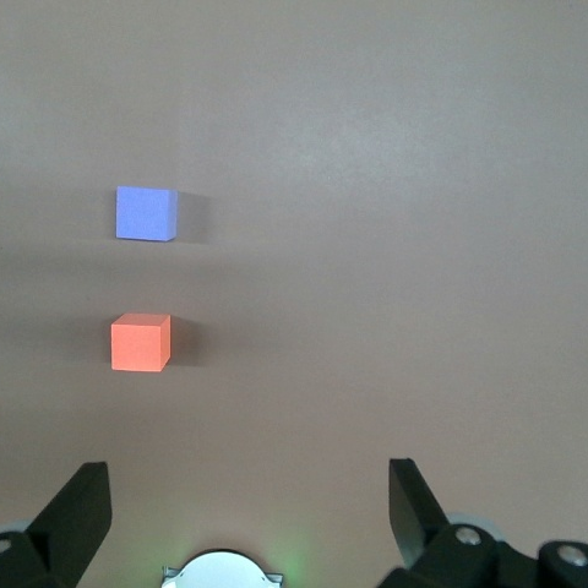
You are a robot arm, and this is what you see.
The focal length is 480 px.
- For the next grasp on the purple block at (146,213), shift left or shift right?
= left
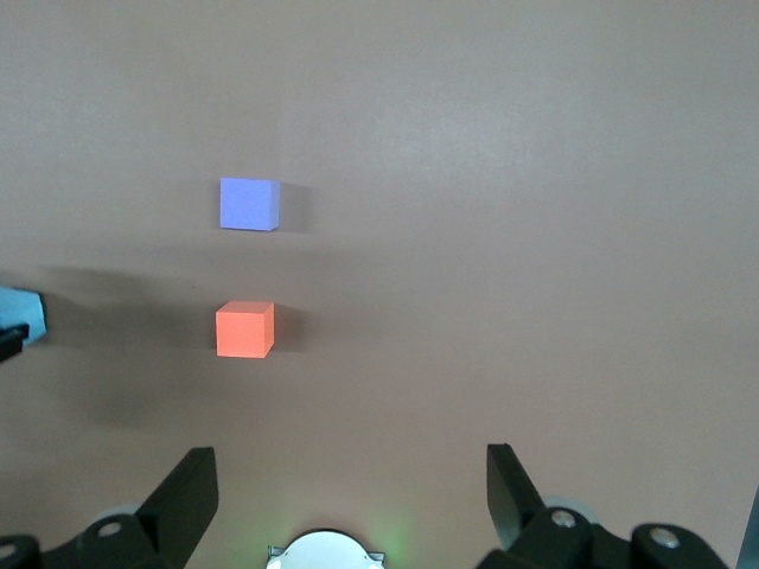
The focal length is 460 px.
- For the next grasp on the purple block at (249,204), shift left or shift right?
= left
